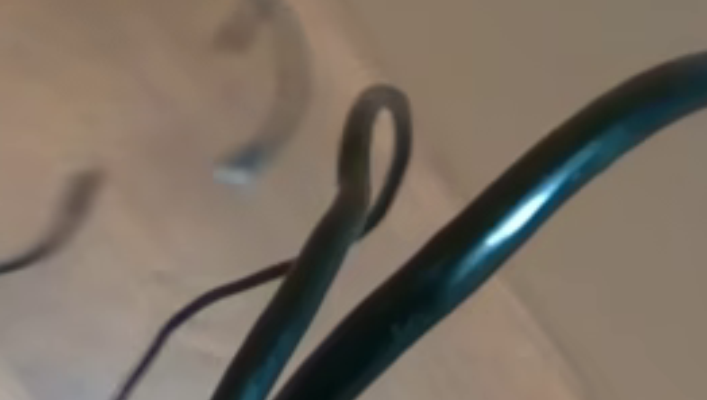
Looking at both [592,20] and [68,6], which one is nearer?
[68,6]

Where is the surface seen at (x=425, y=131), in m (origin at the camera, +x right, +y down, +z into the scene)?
(0.053, -0.054, 0.710)

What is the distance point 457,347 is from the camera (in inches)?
26.05

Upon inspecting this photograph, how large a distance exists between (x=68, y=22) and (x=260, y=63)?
0.14 meters

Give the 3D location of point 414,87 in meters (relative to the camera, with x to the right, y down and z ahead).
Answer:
(0.044, -0.086, 0.702)

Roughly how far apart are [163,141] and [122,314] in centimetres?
11.9

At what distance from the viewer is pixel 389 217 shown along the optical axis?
2.171ft

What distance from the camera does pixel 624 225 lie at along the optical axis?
0.64m

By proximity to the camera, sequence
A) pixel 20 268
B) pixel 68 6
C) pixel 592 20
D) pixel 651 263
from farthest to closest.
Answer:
pixel 651 263 > pixel 592 20 > pixel 68 6 > pixel 20 268

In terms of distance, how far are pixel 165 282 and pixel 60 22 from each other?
6.97 inches

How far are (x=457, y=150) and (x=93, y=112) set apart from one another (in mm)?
292

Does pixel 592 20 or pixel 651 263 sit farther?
pixel 651 263

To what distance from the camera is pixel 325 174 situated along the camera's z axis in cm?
63.4

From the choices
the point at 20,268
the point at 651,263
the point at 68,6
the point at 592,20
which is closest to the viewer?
the point at 20,268

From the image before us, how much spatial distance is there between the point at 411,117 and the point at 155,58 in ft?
0.73

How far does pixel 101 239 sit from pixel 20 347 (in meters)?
0.08

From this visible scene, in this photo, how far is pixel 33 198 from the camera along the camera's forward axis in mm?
493

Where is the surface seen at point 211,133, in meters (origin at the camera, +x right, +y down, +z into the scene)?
(-0.097, -0.044, 0.585)

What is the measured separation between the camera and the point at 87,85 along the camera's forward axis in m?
0.54

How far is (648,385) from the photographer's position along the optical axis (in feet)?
2.24

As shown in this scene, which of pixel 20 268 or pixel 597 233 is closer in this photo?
pixel 20 268

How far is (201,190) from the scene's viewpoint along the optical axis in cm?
56.6

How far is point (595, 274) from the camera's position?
0.67m
